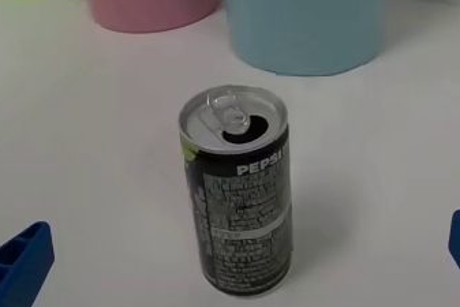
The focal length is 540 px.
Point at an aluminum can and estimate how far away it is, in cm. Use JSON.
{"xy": [236, 194], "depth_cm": 24.7}
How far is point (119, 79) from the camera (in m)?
0.482
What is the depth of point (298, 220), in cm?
33.0
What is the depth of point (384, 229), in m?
0.320
